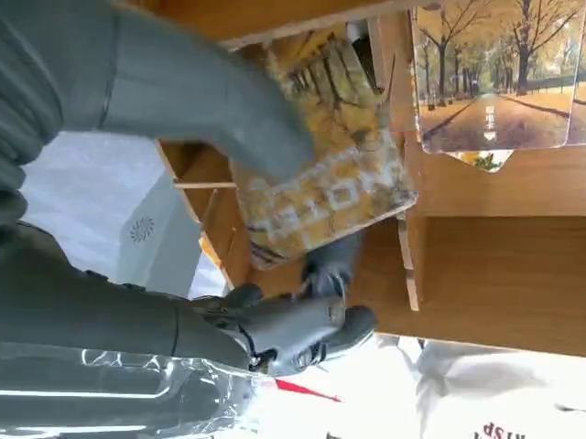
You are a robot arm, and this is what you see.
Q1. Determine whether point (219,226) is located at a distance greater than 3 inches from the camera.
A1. Yes.

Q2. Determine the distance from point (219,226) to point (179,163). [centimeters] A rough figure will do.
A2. Best guess: 4 centimeters.

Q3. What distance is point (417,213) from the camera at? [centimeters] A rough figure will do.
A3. It's roughly 16 centimeters from the lens.

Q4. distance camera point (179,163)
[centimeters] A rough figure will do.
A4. Roughly 15 centimeters.

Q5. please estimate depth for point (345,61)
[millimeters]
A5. Point (345,61) sits about 106 millimeters away.

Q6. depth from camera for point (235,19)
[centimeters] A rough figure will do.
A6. The camera is 11 centimeters from point (235,19).

